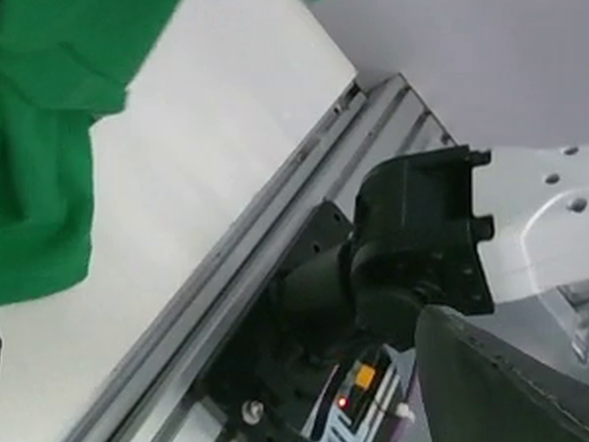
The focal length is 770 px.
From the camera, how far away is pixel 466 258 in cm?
37.3

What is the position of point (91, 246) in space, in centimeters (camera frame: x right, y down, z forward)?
(-10.7, 1.3, 39.5)

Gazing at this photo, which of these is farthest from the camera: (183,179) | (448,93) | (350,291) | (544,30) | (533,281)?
(448,93)

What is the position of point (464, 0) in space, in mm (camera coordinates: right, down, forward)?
(140, -184, 664)

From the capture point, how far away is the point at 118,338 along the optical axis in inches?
15.77

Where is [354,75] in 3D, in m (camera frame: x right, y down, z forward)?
(0.050, -0.126, 0.678)

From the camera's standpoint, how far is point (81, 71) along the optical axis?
0.857ft

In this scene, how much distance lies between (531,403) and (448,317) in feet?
0.140

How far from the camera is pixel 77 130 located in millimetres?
349

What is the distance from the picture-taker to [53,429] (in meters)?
0.354

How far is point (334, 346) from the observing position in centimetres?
45.7

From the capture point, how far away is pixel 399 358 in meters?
0.557

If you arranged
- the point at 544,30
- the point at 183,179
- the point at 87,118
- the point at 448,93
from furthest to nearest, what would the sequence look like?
the point at 448,93 → the point at 544,30 → the point at 183,179 → the point at 87,118

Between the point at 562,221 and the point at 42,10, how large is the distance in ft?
0.830

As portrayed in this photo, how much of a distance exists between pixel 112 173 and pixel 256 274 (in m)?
0.113

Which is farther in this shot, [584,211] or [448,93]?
[448,93]

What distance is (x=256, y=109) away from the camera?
0.562 meters

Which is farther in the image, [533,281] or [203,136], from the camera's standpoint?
[203,136]

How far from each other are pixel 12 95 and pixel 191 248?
20.8 cm

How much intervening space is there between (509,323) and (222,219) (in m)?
0.307

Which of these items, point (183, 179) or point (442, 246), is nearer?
point (442, 246)

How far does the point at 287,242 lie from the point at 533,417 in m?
0.425

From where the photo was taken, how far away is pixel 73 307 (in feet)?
1.271
